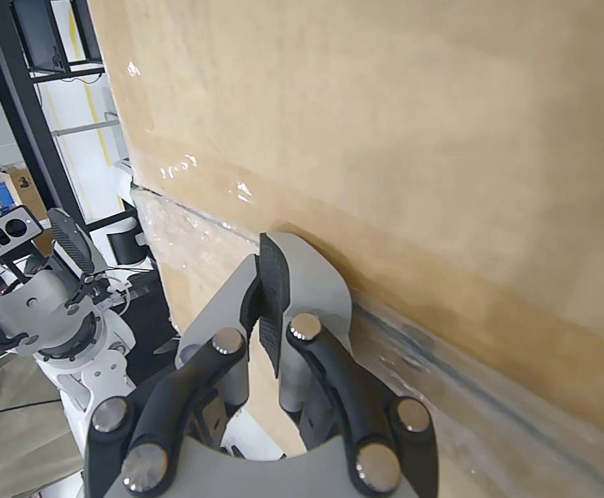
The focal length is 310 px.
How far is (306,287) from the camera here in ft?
0.307

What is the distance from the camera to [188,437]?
2.42 inches

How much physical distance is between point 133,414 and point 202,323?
0.029m

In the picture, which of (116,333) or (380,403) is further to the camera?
(116,333)

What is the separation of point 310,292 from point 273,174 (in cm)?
4.7

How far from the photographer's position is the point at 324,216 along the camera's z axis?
0.354 feet

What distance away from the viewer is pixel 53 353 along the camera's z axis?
0.952 feet

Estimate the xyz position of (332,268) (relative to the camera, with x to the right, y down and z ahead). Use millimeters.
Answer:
(9, 7, 100)

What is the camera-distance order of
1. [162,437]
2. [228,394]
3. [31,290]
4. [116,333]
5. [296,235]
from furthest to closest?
1. [116,333]
2. [31,290]
3. [296,235]
4. [228,394]
5. [162,437]

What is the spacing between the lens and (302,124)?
0.098 metres

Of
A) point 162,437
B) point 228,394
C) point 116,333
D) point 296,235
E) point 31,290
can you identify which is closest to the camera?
point 162,437

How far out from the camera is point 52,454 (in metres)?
0.600

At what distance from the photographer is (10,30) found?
0.360 meters

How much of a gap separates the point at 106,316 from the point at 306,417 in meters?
0.345

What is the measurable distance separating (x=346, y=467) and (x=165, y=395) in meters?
0.040

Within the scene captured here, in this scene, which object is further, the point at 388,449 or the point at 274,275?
the point at 274,275

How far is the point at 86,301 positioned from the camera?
27.6 centimetres

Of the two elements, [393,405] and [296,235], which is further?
[296,235]

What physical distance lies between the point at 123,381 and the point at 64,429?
1.416 ft

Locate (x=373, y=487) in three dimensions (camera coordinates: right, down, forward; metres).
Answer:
(0.012, 0.041, 0.055)

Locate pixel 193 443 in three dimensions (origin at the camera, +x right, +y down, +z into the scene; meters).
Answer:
(-0.021, 0.038, 0.060)

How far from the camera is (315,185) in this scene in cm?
10.5

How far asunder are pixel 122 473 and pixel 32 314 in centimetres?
26.7
